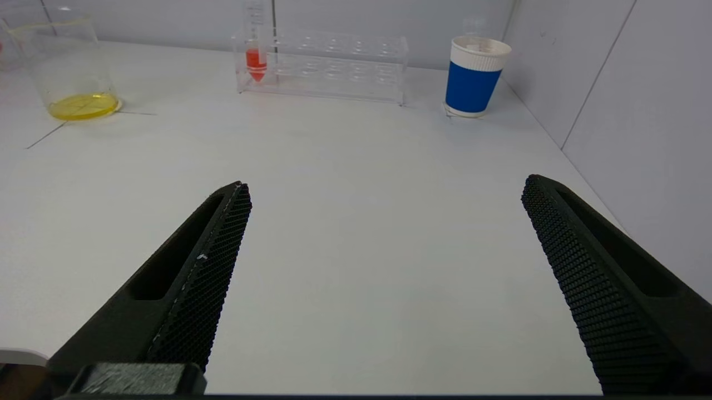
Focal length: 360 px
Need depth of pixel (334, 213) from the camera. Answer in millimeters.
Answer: Maybe 326 millimeters.
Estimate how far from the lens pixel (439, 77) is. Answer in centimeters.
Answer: Looks like 63.0 centimeters.
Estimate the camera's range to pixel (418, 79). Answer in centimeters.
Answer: 61.1 centimeters, roughly.
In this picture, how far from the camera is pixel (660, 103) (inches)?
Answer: Estimated at 12.4 inches.
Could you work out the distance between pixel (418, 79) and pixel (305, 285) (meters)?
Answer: Looks like 0.463 meters.
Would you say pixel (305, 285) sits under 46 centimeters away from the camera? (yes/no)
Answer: Yes.
